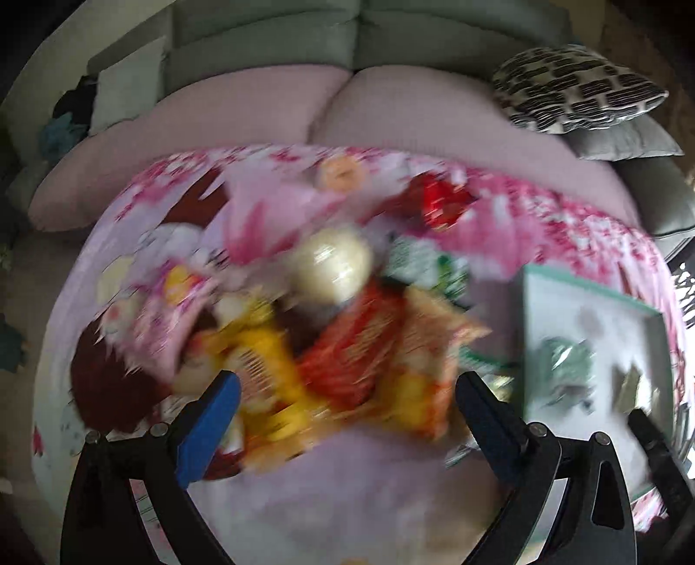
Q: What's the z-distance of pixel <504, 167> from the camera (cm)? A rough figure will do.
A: 31 cm.
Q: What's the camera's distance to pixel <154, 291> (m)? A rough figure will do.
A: 0.18 m.
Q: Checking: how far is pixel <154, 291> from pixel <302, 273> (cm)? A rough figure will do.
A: 13 cm.
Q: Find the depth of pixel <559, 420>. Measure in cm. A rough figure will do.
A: 16 cm.
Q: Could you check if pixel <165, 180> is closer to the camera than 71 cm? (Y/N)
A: Y.
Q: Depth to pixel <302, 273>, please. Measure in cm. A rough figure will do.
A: 19 cm.
